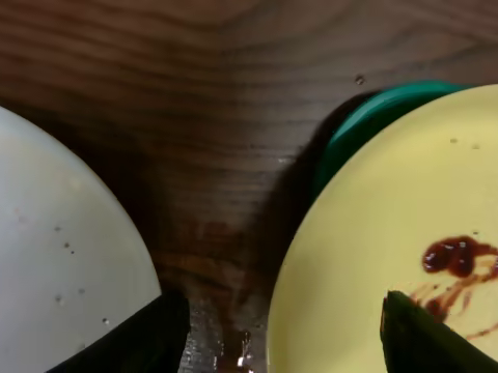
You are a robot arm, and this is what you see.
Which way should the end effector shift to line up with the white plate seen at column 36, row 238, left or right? left
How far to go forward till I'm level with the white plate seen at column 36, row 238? about 4.7cm
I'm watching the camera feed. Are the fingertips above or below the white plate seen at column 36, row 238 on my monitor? below
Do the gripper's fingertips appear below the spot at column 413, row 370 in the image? no
